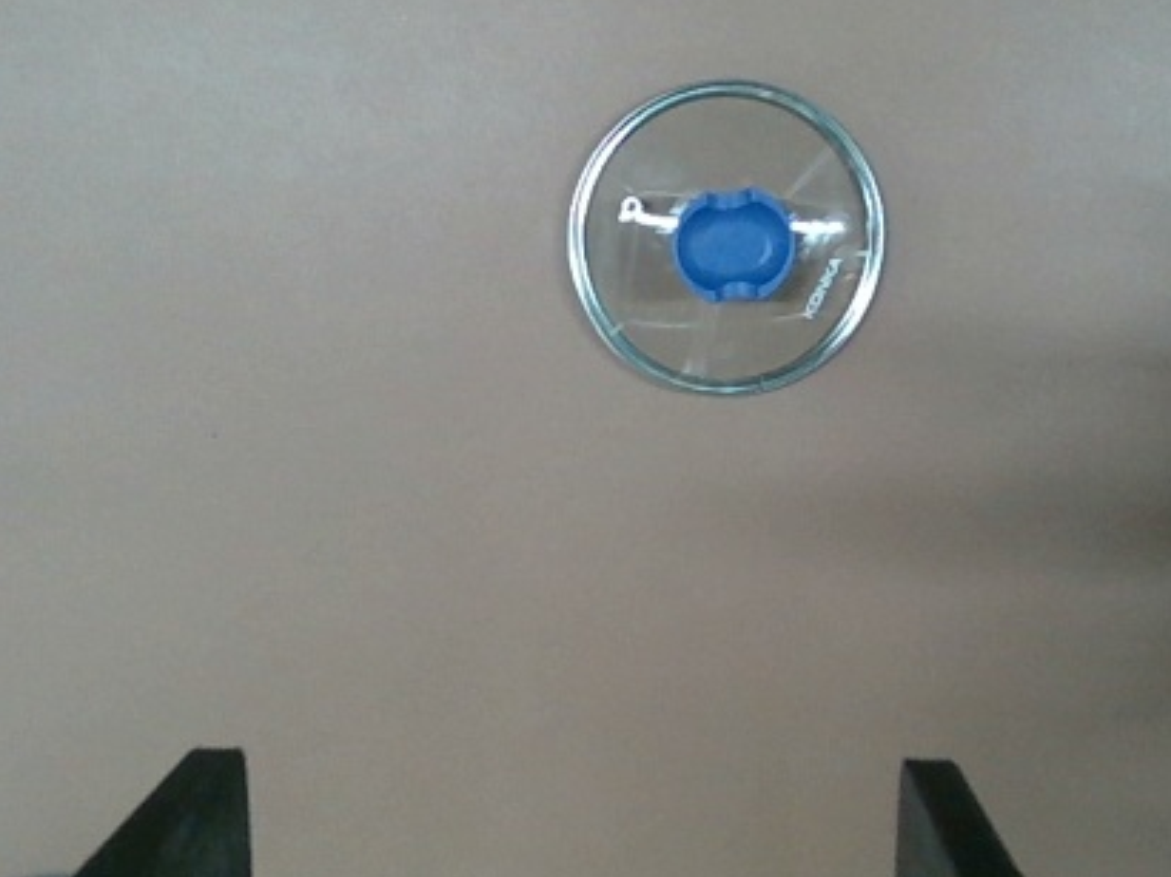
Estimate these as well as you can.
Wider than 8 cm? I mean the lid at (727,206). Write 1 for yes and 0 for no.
1
